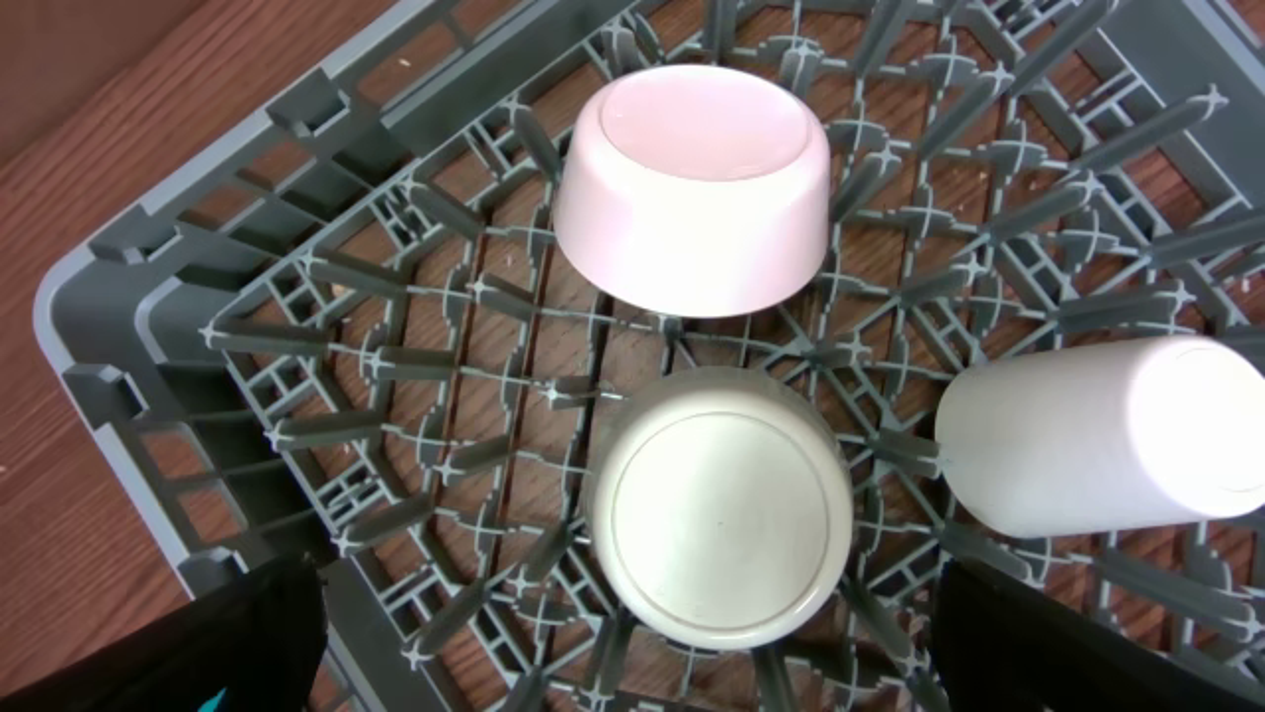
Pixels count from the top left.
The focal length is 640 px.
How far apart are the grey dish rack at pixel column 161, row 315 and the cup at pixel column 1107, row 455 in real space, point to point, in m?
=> 0.395 m or so.
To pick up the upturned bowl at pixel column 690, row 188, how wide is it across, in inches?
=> It's about 4.0 in across.
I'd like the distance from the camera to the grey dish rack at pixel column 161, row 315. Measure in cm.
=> It's roughly 30.8 cm from the lens.
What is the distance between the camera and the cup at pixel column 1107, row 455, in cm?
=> 19.9 cm from the camera.
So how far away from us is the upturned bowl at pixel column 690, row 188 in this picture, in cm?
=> About 21.8 cm from the camera.
